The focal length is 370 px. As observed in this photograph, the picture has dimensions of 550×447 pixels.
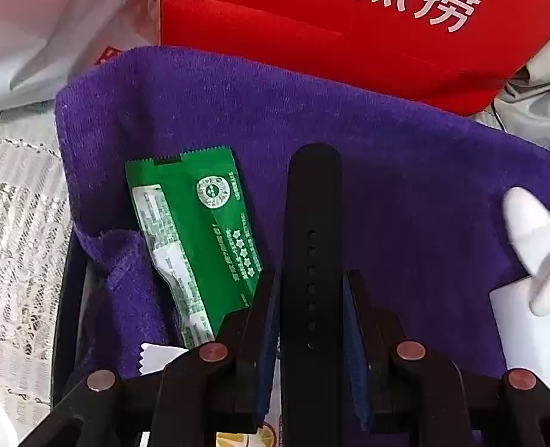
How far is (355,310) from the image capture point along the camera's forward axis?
97 millimetres

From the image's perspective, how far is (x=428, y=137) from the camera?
0.199m

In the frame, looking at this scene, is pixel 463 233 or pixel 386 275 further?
pixel 463 233

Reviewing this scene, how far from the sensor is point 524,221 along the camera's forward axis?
0.174 metres

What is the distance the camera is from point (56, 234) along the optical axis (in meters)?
0.155

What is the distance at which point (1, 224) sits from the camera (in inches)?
5.79

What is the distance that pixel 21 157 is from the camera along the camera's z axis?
16.0 centimetres

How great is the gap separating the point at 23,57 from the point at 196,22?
0.096 m

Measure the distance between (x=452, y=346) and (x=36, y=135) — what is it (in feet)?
0.829

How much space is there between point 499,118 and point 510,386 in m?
0.274

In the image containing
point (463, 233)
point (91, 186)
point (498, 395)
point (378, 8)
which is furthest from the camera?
point (463, 233)

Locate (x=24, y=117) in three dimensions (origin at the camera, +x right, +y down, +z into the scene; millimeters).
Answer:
(-144, -55, 168)

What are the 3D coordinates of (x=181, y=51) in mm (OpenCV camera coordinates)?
(-48, -82, 162)

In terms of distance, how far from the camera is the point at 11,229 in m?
0.148

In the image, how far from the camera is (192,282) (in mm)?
147

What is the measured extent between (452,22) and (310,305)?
6.24 inches

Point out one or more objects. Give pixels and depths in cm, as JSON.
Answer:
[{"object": "black watch strap", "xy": [316, 190], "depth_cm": 13.0}, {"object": "purple towel", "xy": [405, 178], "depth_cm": 20.7}, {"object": "green sachet", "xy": [190, 227], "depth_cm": 15.8}, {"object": "white block", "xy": [525, 329], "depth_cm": 16.6}]

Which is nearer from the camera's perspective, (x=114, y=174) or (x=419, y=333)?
(x=114, y=174)
